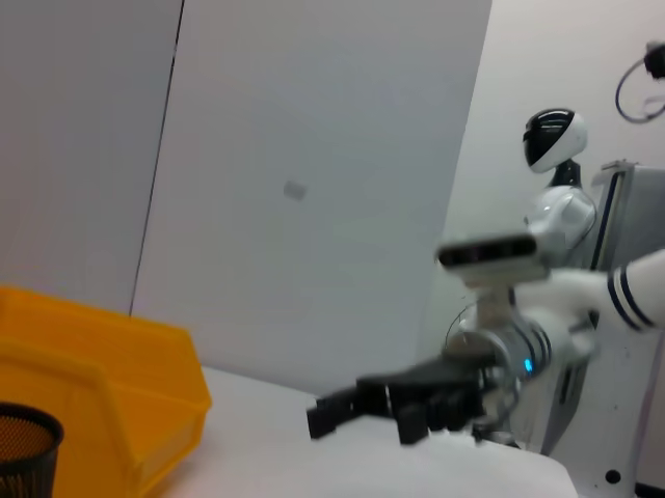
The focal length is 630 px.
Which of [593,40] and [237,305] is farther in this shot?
[593,40]

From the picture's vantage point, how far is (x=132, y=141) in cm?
80.4

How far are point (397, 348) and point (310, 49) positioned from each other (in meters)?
0.413

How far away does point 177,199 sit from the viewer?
0.875m

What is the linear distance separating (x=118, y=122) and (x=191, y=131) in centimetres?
12.1

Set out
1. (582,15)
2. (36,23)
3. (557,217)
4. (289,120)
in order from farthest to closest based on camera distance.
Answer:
(582,15) > (557,217) > (289,120) > (36,23)

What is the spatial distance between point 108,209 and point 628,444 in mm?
1803

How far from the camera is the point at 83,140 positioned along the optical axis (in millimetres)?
704

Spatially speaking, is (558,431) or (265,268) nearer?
(265,268)

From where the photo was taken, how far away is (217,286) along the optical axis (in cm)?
87.5

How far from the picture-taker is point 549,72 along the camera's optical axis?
246.3cm

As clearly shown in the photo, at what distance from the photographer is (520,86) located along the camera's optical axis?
248.6cm

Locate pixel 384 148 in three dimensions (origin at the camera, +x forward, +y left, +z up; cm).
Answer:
(83.2, -7.8, 13.6)

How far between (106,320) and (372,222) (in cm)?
38.7

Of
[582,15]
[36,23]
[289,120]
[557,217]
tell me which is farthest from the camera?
[582,15]

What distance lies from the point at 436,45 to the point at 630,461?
1673 mm

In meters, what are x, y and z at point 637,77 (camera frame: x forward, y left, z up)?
(2.401, -1.172, 0.658)

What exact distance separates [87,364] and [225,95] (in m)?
0.516

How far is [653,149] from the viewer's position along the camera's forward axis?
2.429 m

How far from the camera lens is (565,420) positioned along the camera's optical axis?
200.7 cm

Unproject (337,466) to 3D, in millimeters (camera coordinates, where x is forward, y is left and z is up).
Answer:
(627, -12, -212)

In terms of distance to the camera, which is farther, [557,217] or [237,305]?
[557,217]

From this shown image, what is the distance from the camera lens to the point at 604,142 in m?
2.460
